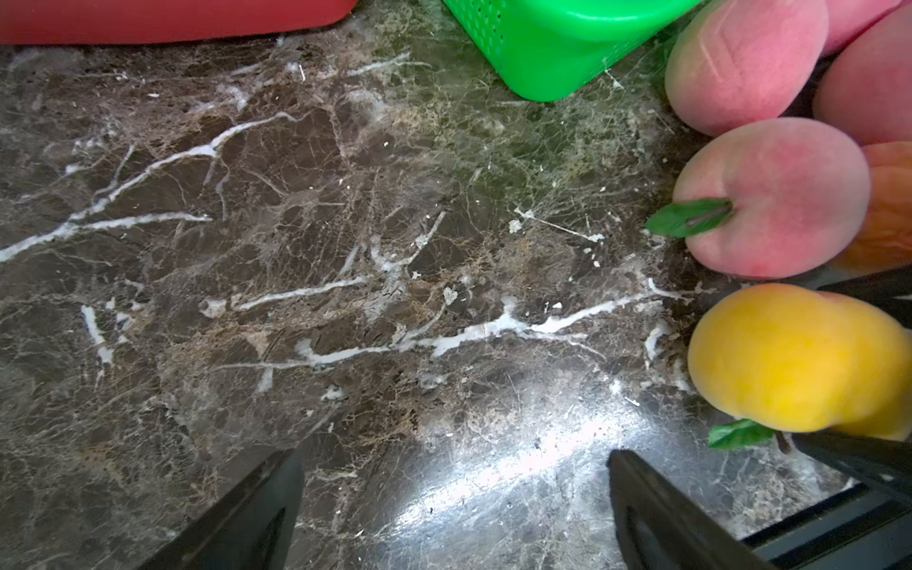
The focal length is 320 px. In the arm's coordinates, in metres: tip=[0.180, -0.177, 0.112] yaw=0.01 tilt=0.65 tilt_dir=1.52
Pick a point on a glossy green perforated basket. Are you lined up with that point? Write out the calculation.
Glossy green perforated basket: at (549, 44)
Where the gripper would land if lowered straight down: (445, 401)
Offset right in the image ≈ 0.051 m
Offset up in the image ≈ 0.174 m
Image right, in the arm's axes = (cos(yaw), sin(yaw)) = (cos(0.01), sin(0.01)) = (1.000, 0.010)
Image up, in the arm's axes = (-sin(yaw), cos(yaw)) = (-0.010, 1.000)
Move = offset right × image right + offset up × image up = 0.051 × (1.000, 0.010) + 0.174 × (-0.010, 1.000) = (0.049, 0.175) m
New position = tip + move = (0.180, -0.177) + (0.049, 0.175) = (0.229, -0.002) m
Distance to move = √(0.049² + 0.175²) = 0.182 m
Lined up (within 0.02 m)? 0.182 ≥ 0.02, so no
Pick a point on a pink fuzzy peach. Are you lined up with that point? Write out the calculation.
Pink fuzzy peach: at (786, 167)
Where the gripper would land if lowered straight down: (445, 401)
Offset right in the image ≈ 0.162 m
Offset up in the image ≈ 0.110 m
Image right, in the arm's axes = (cos(yaw), sin(yaw)) = (cos(0.01), sin(0.01)) = (1.000, 0.010)
Image up, in the arm's axes = (-sin(yaw), cos(yaw)) = (-0.010, 1.000)
Move = offset right × image right + offset up × image up = 0.162 × (1.000, 0.010) + 0.110 × (-0.010, 1.000) = (0.161, 0.112) m
New position = tip + move = (0.180, -0.177) + (0.161, 0.112) = (0.341, -0.065) m
Distance to move = √(0.161² + 0.112²) = 0.196 m
Lined up (within 0.02 m)? 0.196 ≥ 0.02, so no
